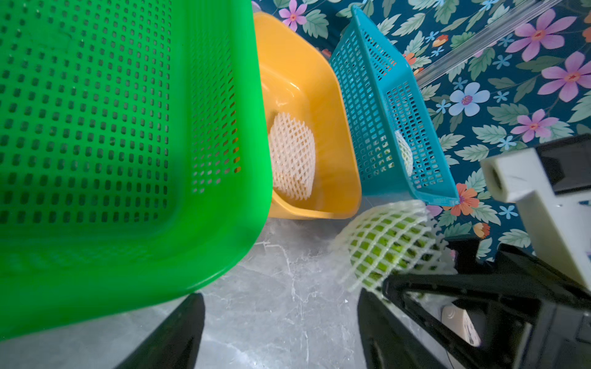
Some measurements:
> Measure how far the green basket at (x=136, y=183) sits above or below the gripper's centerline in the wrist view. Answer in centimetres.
1.2 up
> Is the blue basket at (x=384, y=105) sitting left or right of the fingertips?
right
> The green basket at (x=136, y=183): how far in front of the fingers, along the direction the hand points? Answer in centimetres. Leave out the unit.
9.1
